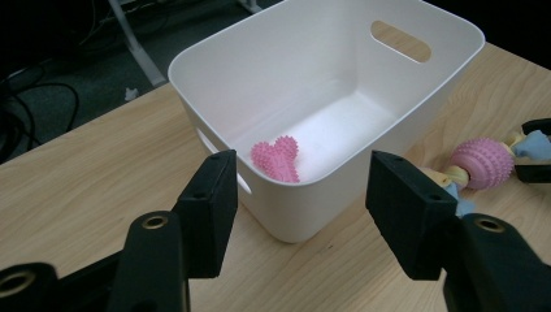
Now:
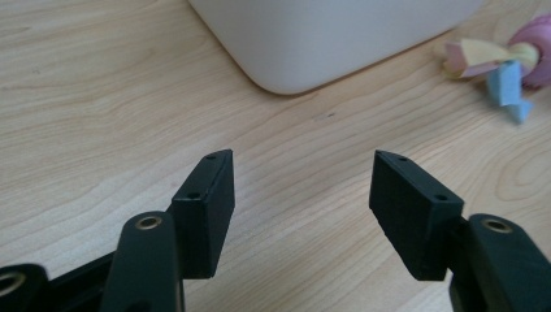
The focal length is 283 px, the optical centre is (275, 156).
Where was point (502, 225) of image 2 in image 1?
on the gripper
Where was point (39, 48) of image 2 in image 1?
hidden
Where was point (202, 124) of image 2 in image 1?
[247, 273]
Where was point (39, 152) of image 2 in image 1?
out of view
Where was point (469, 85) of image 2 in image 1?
hidden
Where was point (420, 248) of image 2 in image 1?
on the gripper
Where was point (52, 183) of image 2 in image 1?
out of view
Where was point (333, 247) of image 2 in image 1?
out of view
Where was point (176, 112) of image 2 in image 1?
[229, 268]
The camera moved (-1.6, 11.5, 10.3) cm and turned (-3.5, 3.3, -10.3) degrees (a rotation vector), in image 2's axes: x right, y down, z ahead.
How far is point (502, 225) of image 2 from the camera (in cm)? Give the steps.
In image 1: it moves with the camera, so can't triangulate
Depth ≈ 6.6 cm
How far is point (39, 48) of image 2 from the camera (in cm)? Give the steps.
In image 1: hidden, so can't triangulate
Depth ≈ 20.3 cm
